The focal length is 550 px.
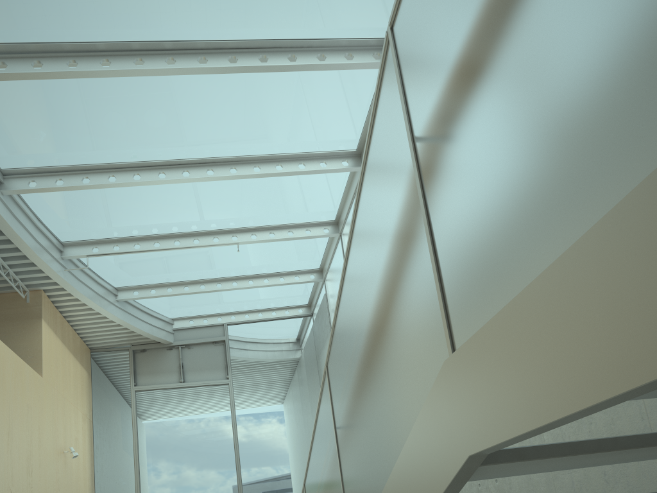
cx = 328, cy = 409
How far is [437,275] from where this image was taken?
1.37m

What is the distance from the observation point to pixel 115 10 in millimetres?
4801

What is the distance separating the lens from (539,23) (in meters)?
0.89

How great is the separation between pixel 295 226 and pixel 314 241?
71cm

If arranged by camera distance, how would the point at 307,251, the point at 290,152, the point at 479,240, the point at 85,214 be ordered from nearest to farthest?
1. the point at 479,240
2. the point at 290,152
3. the point at 85,214
4. the point at 307,251

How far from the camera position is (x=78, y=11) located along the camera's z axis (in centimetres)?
474

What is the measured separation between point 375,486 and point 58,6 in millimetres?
5168

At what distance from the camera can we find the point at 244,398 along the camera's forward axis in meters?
11.6

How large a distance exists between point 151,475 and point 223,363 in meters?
2.79

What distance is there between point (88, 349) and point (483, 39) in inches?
444

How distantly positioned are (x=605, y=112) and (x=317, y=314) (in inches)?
427

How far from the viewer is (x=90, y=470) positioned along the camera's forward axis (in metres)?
10.4

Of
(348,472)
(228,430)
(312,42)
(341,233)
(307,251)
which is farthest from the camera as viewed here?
(228,430)

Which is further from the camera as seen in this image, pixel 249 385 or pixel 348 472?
pixel 249 385

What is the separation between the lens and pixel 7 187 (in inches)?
255

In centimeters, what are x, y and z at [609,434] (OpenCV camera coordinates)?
(158, 14, 306)

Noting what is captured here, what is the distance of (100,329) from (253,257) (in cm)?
329

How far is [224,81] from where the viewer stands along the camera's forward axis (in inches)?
228

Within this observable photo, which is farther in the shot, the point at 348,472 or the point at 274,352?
the point at 274,352

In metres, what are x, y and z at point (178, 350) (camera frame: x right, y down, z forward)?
(-3.20, -1.27, 11.64)

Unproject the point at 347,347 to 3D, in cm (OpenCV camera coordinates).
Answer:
(8, -28, 242)

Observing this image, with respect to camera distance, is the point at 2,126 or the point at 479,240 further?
the point at 2,126

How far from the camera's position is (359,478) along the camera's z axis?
2.41 meters
